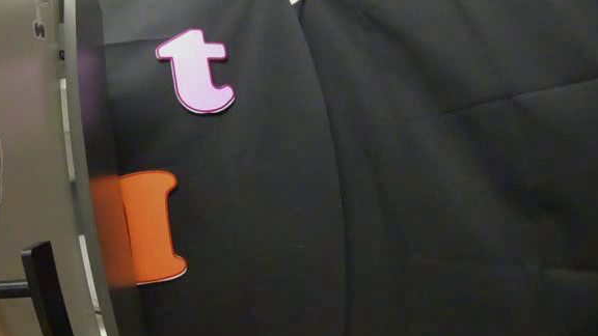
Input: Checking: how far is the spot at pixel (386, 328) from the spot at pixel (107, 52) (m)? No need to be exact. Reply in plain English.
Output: Straight line: 1.05 m.
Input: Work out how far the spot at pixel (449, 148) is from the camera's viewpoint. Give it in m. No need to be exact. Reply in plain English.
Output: Its depth is about 0.66 m.
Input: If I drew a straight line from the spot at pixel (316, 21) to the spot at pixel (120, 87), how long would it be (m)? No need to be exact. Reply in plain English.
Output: About 0.67 m.
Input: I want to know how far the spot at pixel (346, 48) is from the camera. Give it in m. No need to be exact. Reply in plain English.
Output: Estimated at 0.91 m.
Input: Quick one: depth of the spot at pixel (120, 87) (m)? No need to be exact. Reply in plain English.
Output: Looks like 0.70 m.
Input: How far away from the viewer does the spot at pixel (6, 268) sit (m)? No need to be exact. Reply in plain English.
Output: Close to 0.10 m.
